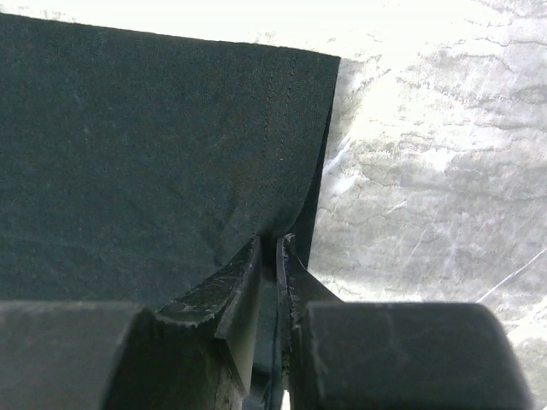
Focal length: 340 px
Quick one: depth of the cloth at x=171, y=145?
14.0 cm
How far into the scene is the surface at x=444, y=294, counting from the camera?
15.4 cm
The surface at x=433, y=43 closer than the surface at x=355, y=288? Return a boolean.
true
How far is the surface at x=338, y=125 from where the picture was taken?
13.1 cm
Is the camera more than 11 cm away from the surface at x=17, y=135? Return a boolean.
true
